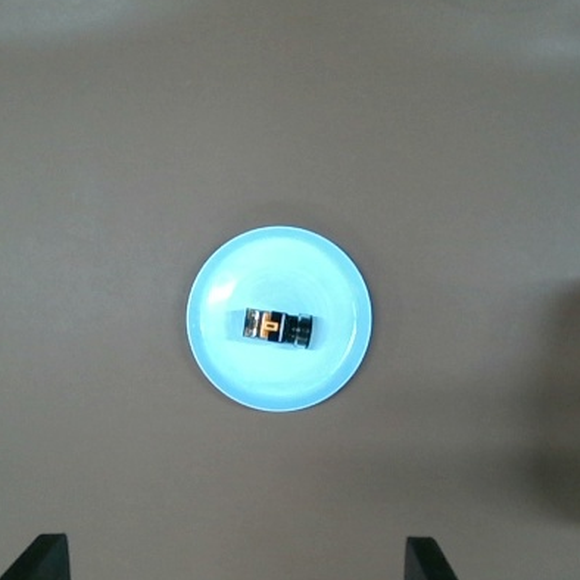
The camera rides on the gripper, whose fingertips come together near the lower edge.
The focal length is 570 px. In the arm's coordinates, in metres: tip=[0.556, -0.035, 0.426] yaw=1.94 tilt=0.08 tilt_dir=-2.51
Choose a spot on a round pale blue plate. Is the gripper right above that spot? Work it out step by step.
Round pale blue plate: pixel (276, 268)
Spot straight below the gripper: (272, 410)
Gap right in the image ≈ 0.007 m
Gap up in the image ≈ 0.144 m
Image right, in the arm's axes = (cos(yaw), sin(yaw)) = (cos(1.94), sin(1.94)) = (-0.361, 0.933)
Image up, in the arm's axes = (-sin(yaw), cos(yaw)) = (-0.933, -0.361)
Move = gap right × image right + gap up × image up = 0.007 × (-0.361, 0.933) + 0.144 × (-0.933, -0.361) = (-0.137, -0.045) m
New position = tip + move = (0.556, -0.035) + (-0.137, -0.045) = (0.419, -0.080) m
Length of the move = √((-0.137)² + (-0.045)²) = 0.144 m
Lined up (within 0.02 m)? 0.144 ≥ 0.02, so no
